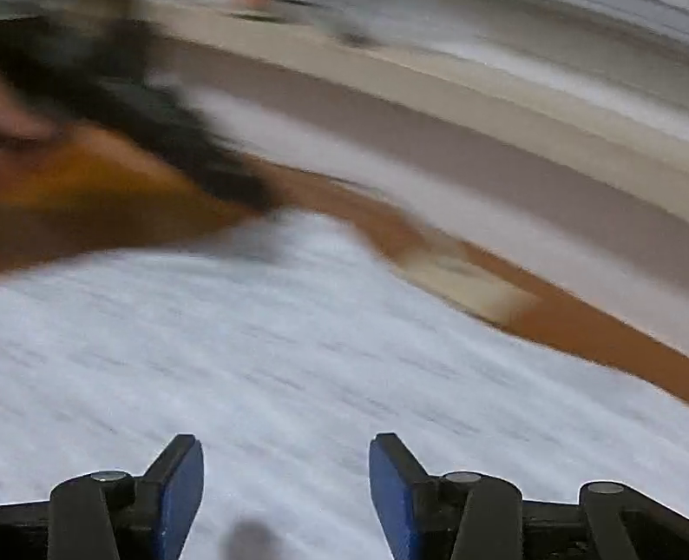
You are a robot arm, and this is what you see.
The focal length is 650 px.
How far from the camera would you say the spot at (x=337, y=233) is? Answer in cm. Roughly is fine.
Answer: 34 cm
Which of the spot at (x=383, y=187) and the spot at (x=122, y=193) is at the front, depth-wise?
Answer: The spot at (x=122, y=193)
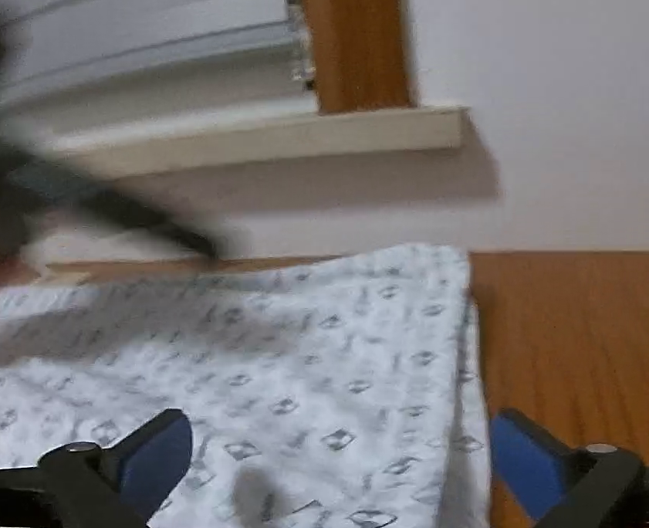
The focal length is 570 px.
How far from the camera would you say the spot at (x=161, y=66) is? Answer in cm. Roughly is fine.
Answer: 52 cm
Which of the spot at (x=201, y=137) and the spot at (x=33, y=89) is at the front, depth-wise?
Answer: The spot at (x=201, y=137)
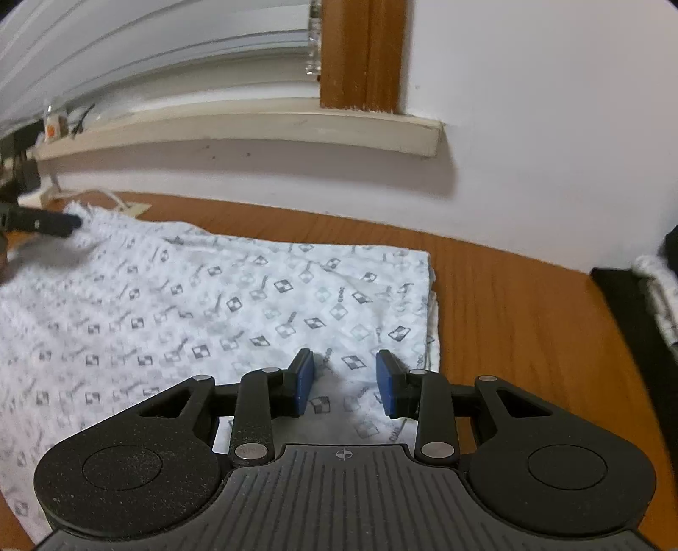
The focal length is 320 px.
How far from the camera would you say the spot at (x=405, y=314) is? Answer in cm. Roughly is fine.
Answer: 17 cm
Which of the spot at (x=229, y=287) and the spot at (x=468, y=208) is at the front, depth-wise?
Answer: The spot at (x=229, y=287)
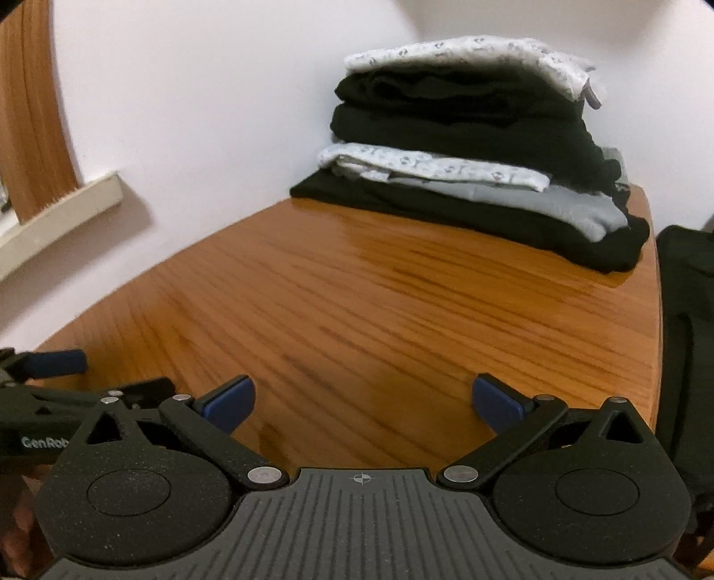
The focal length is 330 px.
How far from the camera would you say the spot at (x=545, y=113) is? Answer in cm. Roughly is fine.
Answer: 23 cm
Which of the spot at (x=77, y=305) and the spot at (x=491, y=455) is at the front, depth-wise?
Answer: The spot at (x=491, y=455)
